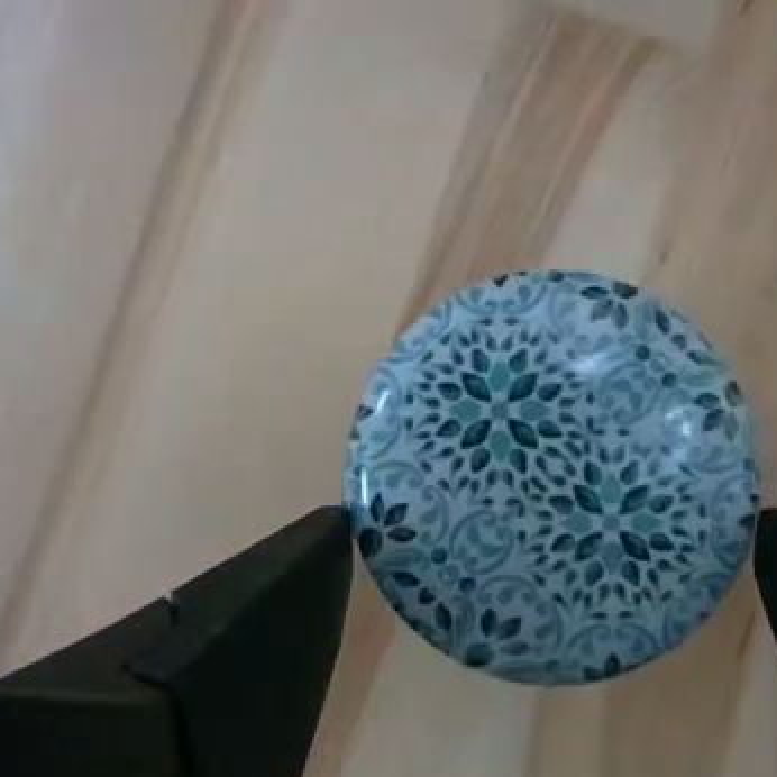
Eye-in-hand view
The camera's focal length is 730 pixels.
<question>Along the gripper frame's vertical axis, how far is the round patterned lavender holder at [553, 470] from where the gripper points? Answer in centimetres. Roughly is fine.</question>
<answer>1 cm up relative to the gripper axis.</answer>
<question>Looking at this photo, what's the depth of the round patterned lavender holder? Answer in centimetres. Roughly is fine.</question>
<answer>11 cm.</answer>
